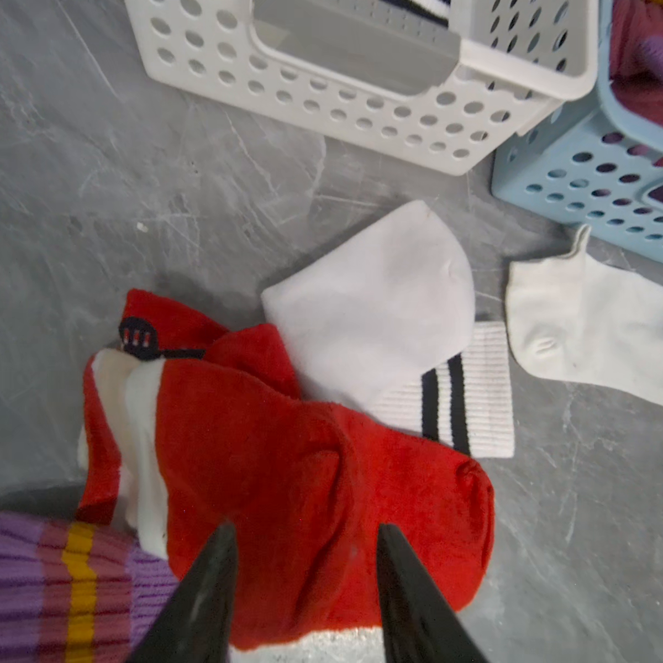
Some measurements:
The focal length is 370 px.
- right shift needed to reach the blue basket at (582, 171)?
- yes
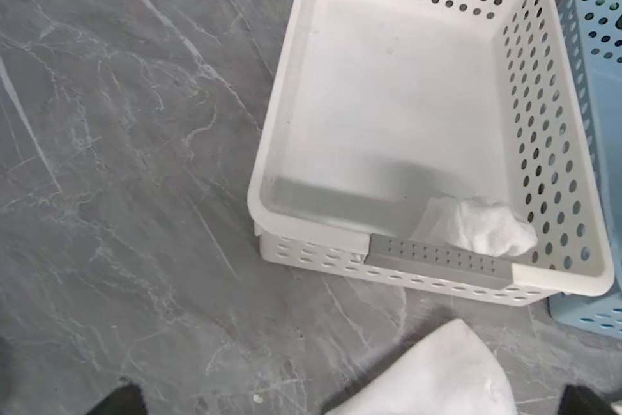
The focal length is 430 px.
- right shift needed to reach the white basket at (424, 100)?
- yes
